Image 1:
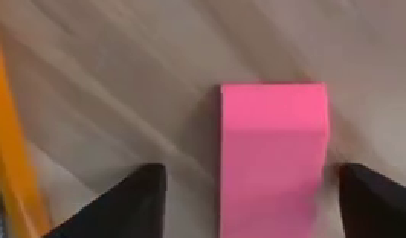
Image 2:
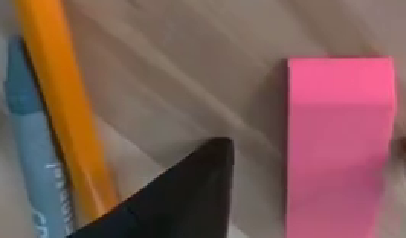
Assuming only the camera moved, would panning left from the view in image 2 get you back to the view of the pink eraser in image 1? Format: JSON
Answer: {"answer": "no"}
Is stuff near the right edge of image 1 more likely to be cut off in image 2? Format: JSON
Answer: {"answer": "yes"}
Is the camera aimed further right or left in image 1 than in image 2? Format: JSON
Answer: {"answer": "right"}
